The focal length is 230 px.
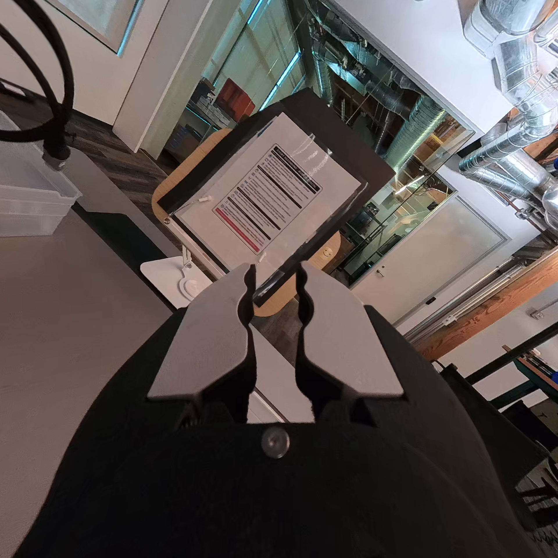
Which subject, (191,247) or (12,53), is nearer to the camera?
(191,247)

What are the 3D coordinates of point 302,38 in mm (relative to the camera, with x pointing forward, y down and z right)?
(4183, -4302, 428)

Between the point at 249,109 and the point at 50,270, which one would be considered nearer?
the point at 50,270

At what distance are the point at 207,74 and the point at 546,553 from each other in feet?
24.070

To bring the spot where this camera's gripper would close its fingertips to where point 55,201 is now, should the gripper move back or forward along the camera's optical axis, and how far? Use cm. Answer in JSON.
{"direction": "forward", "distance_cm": 21.8}

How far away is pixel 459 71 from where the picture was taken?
80.02 inches

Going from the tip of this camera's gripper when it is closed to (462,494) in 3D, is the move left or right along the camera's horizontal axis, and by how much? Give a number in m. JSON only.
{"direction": "right", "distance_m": 0.037}

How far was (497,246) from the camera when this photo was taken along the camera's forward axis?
3.345 metres

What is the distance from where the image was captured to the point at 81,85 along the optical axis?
2.394m

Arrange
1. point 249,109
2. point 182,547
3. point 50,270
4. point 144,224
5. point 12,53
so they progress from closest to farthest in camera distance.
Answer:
point 182,547 < point 50,270 < point 144,224 < point 12,53 < point 249,109

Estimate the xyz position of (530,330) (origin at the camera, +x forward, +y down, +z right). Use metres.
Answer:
(3.923, 0.864, 4.210)

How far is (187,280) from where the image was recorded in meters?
0.570

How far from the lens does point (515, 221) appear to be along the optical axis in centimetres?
316.6

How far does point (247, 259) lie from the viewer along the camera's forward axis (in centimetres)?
44.6

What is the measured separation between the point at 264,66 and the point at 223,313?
5554 mm

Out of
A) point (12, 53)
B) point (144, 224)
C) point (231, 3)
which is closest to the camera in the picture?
point (144, 224)

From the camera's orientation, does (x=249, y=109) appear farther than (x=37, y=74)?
Yes

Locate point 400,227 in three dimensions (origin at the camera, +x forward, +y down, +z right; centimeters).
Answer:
(416.8, -91.3, 216.5)

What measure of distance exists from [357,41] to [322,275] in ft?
13.212

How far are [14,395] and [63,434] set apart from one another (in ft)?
0.216

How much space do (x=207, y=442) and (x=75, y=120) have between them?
3629mm

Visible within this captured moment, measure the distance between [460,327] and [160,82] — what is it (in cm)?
420.5

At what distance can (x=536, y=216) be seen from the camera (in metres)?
2.969

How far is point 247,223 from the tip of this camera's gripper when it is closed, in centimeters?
32.6

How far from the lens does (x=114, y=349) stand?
0.352 meters

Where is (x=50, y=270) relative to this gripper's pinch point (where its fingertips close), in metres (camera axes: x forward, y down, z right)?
(0.226, -0.006, -0.361)

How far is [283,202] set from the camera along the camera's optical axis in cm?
44.7
